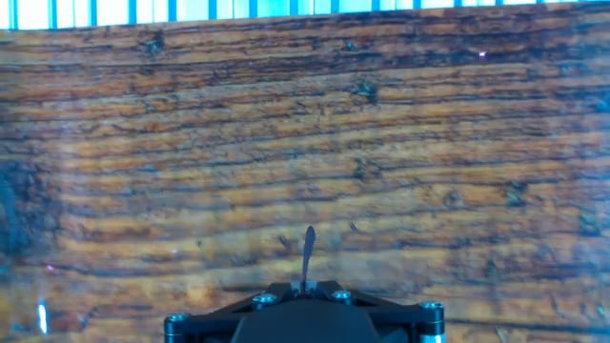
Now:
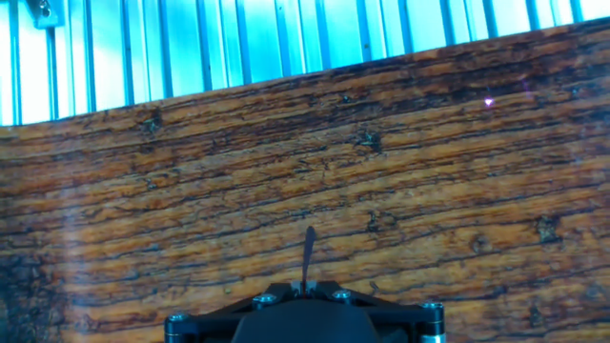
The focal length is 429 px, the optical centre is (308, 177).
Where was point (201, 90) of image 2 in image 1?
[206, 17]
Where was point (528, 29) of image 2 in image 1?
[533, 1]
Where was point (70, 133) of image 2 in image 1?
[69, 45]
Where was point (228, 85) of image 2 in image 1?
[233, 16]
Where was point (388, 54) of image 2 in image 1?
[396, 7]
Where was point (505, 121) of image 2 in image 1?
[495, 89]
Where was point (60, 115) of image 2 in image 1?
[59, 25]
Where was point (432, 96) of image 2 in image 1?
[432, 55]
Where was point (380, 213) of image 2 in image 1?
[367, 162]
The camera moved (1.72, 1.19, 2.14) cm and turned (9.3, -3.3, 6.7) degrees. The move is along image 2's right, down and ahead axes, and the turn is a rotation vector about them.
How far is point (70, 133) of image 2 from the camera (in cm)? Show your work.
Match in image 1: (69, 45)
Lens distortion: small
With the camera's turn undone = (69, 45) rotated by (-9.3, 3.3, -6.7) degrees = (98, 146)
Disparity in x = 98 - 70 = 28 px
Pixels from centre = 98 - 308 = -210 px
Depth = (focal length * move right - pixels from centre * move ahead) / disparity = (429 * 1.72 - (-210) * 2.14) / 28 = (737.88 - (-449.4)) / 28 = 1187.28 / 28 = 42.4 cm
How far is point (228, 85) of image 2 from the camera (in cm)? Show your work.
Match in image 1: (233, 16)
Lens distortion: small
With the camera's turn undone = (233, 16) rotated by (-9.3, 3.3, -6.7) degrees = (248, 100)
Disparity in x = 248 - 228 = 20 px
Pixels from centre = 248 - 308 = -60 px
Depth = (focal length * move right - pixels from centre * move ahead) / disparity = (429 * 1.72 - (-60) * 2.14) / 20 = (737.88 - (-128.4)) / 20 = 866.28 / 20 = 43.3 cm
